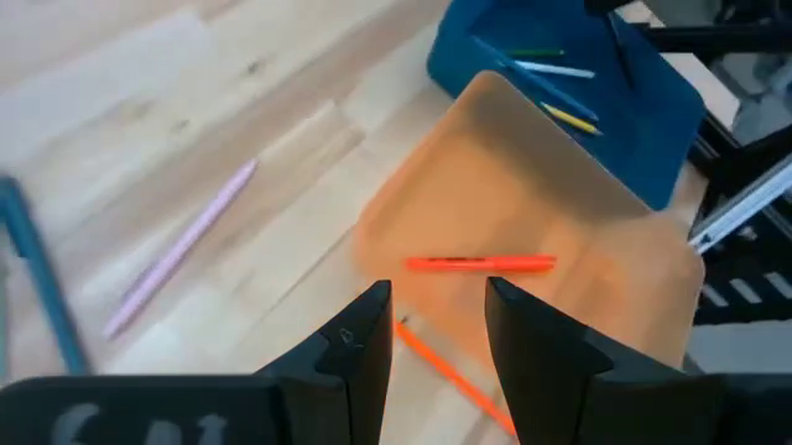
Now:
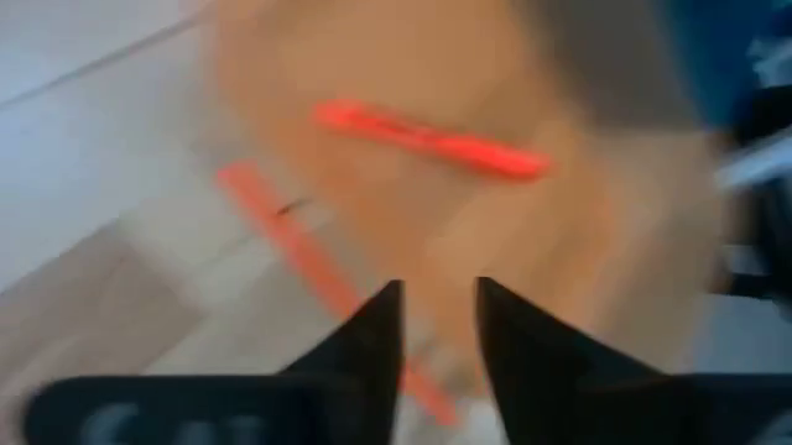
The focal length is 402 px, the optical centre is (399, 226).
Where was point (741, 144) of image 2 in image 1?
[725, 199]
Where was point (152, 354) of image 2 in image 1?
hidden
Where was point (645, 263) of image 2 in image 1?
[653, 311]
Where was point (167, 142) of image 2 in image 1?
[343, 297]
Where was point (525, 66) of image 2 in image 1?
[523, 201]
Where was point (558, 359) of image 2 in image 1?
on the gripper
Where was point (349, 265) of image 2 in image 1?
[441, 345]
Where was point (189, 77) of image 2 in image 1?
[348, 263]
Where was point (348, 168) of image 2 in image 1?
[430, 290]
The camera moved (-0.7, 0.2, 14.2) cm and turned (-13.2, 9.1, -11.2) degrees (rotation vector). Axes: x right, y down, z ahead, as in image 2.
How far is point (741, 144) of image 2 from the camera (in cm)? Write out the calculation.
Same point in image 1: (725, 199)
Lens distortion: small
Without the rotation = (725, 199) rotated by (13.2, -9.1, 11.2) degrees = (644, 165)
Disparity in x = 644 − 741 = -97 px
Pixels from centre = 644 − 399 = 245 px
Depth = (focal length × move right − pixels from centre × move ahead) ÷ disparity = (402 × (-0.7) − 245 × 14.2) ÷ (-97) = (-281.4 − 3479) ÷ (-97) = -3760.4 ÷ (-97) = 38.8 cm
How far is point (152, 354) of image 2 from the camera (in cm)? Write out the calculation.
Same point in image 1: hidden, so can't triangulate
Estimated depth ≈ 13.6 cm
